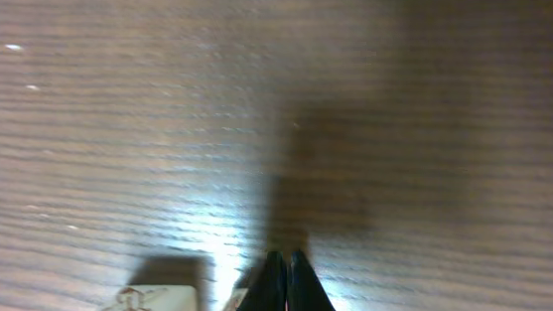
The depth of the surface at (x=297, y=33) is 11.7 cm.
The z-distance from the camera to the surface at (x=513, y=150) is 11.0 cm.
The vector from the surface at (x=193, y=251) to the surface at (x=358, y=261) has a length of 6.3 cm.
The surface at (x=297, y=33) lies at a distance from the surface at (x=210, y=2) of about 3.5 cm.
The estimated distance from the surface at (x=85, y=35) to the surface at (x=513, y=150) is 16.5 cm.
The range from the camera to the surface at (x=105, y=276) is 13.0 cm.
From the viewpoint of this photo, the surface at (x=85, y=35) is 12.7 cm away.
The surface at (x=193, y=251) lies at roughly 12.5 cm from the camera.
